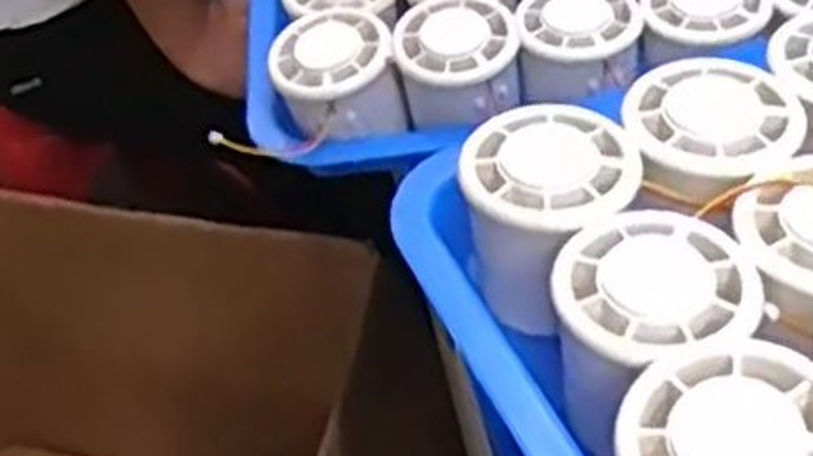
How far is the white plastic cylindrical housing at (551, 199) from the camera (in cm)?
40.3
